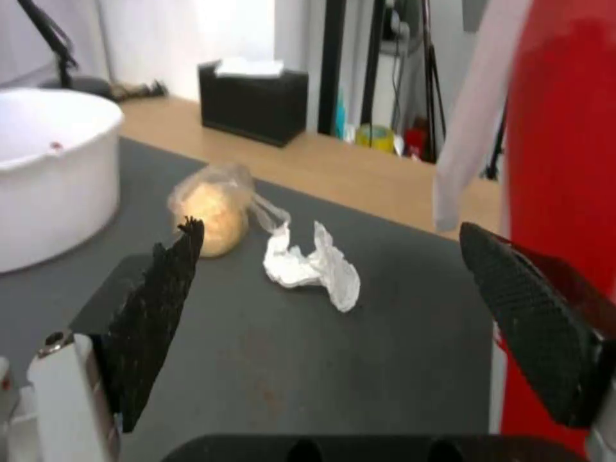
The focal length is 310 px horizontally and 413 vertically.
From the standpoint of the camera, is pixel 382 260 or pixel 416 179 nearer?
pixel 382 260

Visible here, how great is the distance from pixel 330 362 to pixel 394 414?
0.204ft

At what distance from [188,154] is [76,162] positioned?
0.858 ft

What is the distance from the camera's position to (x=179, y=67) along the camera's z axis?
0.853 meters

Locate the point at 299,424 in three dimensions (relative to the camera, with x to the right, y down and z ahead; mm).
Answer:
(-8, 112, 239)

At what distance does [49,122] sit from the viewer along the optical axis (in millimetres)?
451

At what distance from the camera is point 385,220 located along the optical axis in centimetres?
46.7

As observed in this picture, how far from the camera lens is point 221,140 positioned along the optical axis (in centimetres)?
65.5

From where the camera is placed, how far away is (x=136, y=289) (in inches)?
3.35

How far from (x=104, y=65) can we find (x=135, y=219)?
2.395ft

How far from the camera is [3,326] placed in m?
0.266

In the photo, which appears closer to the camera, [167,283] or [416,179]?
[167,283]

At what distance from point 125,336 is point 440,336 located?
30.5cm

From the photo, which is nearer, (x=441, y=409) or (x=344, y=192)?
(x=441, y=409)

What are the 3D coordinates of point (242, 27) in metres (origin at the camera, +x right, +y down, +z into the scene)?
(-0.166, -0.373, 0.761)

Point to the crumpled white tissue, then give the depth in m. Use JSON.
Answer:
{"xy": [313, 269], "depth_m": 0.329}

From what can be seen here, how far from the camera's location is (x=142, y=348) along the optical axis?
0.085 meters

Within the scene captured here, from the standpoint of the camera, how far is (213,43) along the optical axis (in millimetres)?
799
